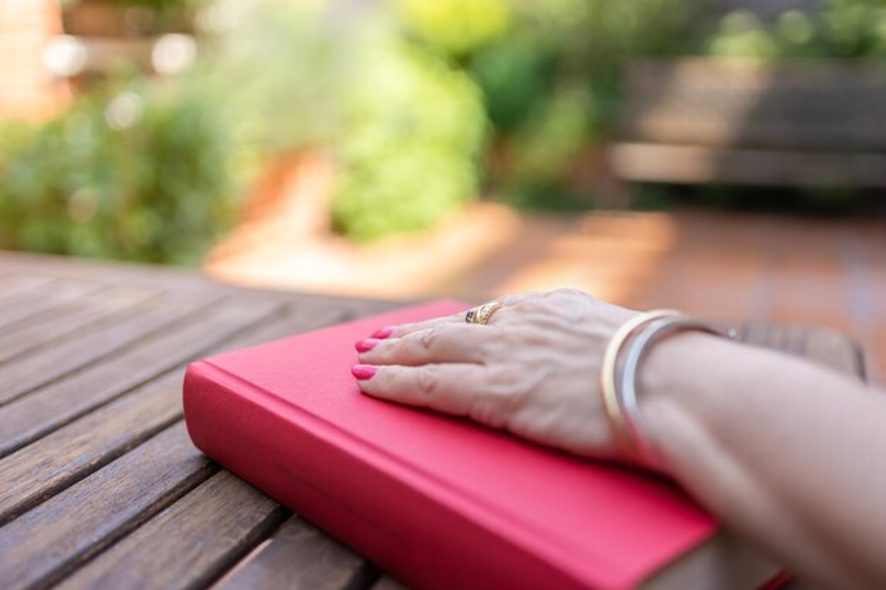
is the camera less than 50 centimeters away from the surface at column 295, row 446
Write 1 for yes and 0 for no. 0
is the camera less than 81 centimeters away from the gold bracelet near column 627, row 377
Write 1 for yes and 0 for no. 1
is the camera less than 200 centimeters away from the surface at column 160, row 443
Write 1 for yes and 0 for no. 1
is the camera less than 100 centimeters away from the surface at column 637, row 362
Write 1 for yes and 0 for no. 1
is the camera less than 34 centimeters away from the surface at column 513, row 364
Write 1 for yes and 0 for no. 0
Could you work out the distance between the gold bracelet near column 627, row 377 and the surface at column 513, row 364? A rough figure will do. My estimate is 7 centimeters.
